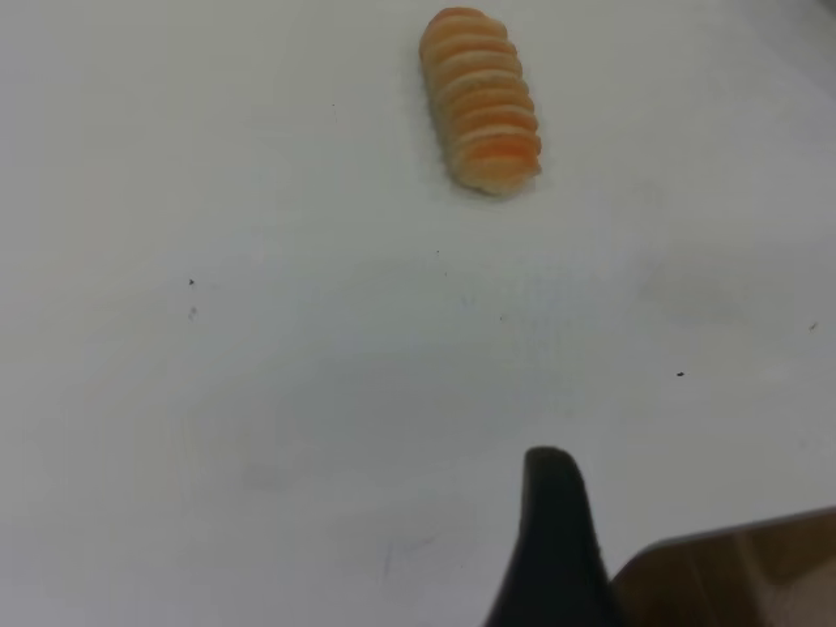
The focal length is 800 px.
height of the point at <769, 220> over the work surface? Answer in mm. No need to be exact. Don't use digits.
Zero millimetres
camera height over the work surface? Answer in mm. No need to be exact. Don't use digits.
Four hundred thirty-one millimetres
